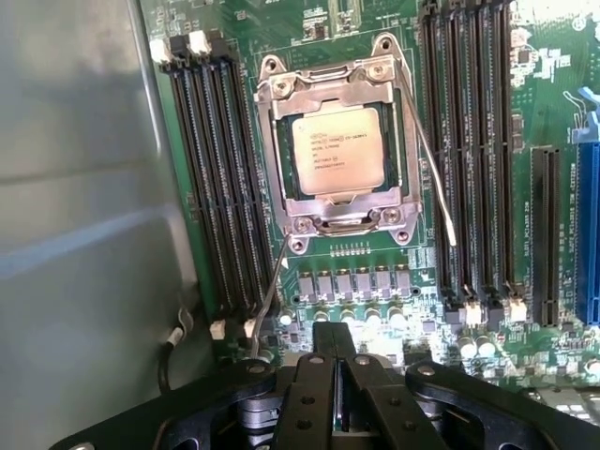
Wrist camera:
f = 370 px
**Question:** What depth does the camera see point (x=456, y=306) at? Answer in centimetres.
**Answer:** Somewhere near 18 centimetres.

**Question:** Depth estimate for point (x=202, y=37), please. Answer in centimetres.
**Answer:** It's roughly 17 centimetres from the lens.

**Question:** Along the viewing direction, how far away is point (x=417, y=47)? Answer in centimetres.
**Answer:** The camera is 17 centimetres from point (x=417, y=47).

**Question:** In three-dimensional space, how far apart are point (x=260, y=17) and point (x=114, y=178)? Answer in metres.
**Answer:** About 0.10 metres apart.

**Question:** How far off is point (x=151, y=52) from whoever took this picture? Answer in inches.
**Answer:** That's 7 inches.

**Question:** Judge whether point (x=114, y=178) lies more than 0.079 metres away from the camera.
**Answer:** Yes

